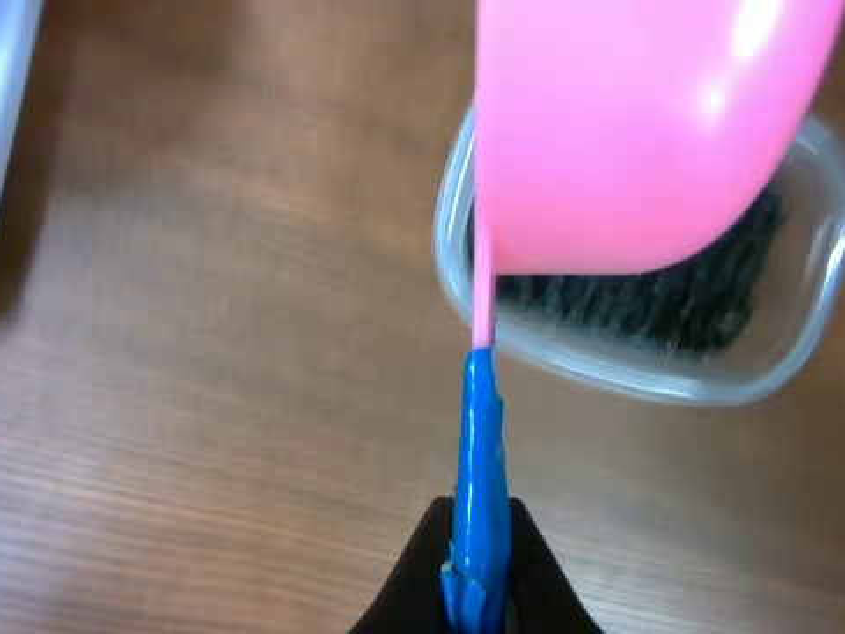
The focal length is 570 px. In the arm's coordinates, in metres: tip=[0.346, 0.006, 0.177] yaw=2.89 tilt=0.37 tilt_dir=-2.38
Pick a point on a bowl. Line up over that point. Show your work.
Bowl: at (734, 377)
Spot straight below the gripper: (403, 344)
Offset right in the picture ≈ 0.131 m
Offset up in the picture ≈ -0.006 m
Picture right, in the arm's axes = (cos(yaw), sin(yaw)) = (cos(2.89), sin(2.89)) = (-0.969, 0.249)
Picture up, in the arm's axes = (-sin(yaw), cos(yaw)) = (-0.249, -0.969)
Move = offset right × picture right + offset up × picture up = 0.131 × (-0.969, 0.249) + (-0.006) × (-0.249, -0.969) = (-0.125, 0.038) m
New position = tip + move = (0.346, 0.006) + (-0.125, 0.038) = (0.221, 0.044) m
Distance to move = √((-0.125)² + 0.038²) = 0.131 m
Lined up before moving (within 0.02 m)? 0.131 ≥ 0.02, so no
